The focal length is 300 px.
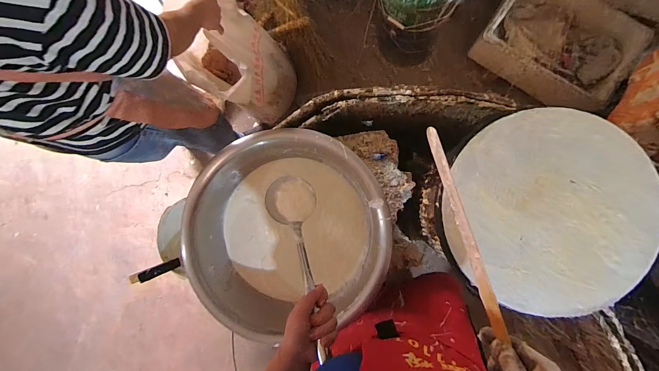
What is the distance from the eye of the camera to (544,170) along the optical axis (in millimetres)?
557

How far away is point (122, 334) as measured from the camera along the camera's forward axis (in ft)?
5.175

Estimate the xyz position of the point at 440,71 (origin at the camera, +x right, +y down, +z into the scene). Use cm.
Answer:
(56.0, -57.5, 149.6)

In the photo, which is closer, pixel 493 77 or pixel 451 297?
pixel 451 297

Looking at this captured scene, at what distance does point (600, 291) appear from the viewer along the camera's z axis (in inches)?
21.62

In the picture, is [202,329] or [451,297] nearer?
[451,297]

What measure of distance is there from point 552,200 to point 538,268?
129 millimetres

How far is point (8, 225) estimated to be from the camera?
1673 mm

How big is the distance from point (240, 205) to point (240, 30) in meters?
0.556

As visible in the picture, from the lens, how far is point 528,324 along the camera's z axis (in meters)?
1.109

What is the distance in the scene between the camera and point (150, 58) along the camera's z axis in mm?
525

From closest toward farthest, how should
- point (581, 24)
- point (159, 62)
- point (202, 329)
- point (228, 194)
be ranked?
point (159, 62), point (228, 194), point (581, 24), point (202, 329)

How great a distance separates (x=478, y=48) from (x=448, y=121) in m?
0.481

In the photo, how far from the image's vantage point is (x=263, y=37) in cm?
101.4

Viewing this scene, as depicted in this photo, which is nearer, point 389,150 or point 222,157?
point 222,157

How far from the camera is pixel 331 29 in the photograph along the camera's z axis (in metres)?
1.476

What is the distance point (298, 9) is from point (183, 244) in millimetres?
975

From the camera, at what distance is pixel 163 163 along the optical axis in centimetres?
152.8

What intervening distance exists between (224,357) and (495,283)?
4.543 feet

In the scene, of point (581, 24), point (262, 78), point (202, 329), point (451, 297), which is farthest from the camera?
point (202, 329)

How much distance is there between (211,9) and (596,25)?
1459mm

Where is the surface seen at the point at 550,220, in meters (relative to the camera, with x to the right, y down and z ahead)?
(0.409, 0.065, 0.549)

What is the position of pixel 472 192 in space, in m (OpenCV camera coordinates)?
(0.274, 0.013, 0.571)
